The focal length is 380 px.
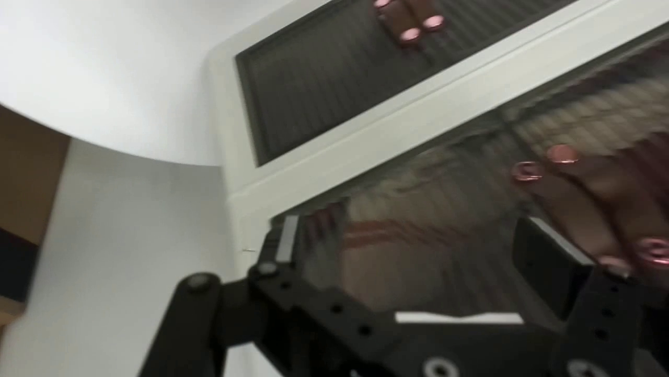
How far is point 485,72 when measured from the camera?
0.979 feet

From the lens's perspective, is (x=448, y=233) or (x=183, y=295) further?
(x=448, y=233)

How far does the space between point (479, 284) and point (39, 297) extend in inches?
36.37

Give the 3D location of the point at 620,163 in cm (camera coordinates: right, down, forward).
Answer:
(17.0, -1.6, 23.0)

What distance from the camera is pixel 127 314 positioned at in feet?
2.224

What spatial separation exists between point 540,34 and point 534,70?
3.7cm

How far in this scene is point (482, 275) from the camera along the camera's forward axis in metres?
0.240

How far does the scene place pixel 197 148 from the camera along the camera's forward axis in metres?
0.609

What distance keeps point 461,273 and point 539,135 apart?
4.32 inches

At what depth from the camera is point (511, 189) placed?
10.01 inches

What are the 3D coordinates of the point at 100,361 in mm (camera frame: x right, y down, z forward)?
(-400, 291, 651)

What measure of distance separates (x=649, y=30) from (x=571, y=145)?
101mm

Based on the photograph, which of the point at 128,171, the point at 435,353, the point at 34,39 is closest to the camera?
the point at 435,353

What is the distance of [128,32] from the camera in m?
0.461

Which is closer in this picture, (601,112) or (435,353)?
(435,353)

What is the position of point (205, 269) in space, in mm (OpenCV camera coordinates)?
(-222, 135, 653)

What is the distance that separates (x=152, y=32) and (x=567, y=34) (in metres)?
0.441

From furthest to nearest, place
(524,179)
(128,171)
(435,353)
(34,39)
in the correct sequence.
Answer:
1. (128,171)
2. (34,39)
3. (524,179)
4. (435,353)

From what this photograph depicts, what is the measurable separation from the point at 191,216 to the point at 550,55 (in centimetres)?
64.2

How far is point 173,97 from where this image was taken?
21.07 inches

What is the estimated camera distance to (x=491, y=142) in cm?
27.7

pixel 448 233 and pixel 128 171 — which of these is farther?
pixel 128 171

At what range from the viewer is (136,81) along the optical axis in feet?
1.657
